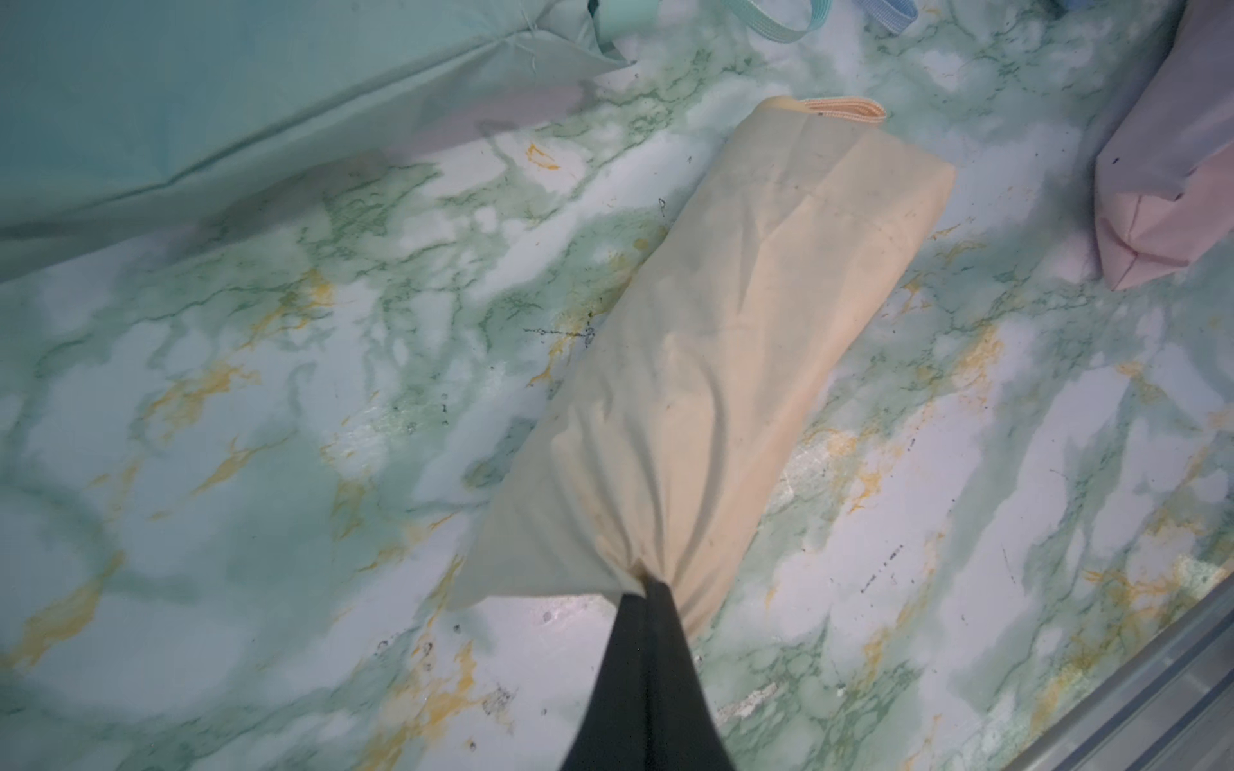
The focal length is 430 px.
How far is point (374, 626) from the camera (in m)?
0.143
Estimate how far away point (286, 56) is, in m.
0.097
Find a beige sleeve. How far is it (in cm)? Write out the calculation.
Location: (735, 347)
Endpoints: (582, 594), (851, 117)
Apparent size = sqrt((851 - 582)^2 + (594 - 117)^2) = 548 px
Real size: about 14.6 cm
Depth = focal length * real size / apparent size = 430 * 14.6 / 548 = 11.5 cm
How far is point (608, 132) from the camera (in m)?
0.160
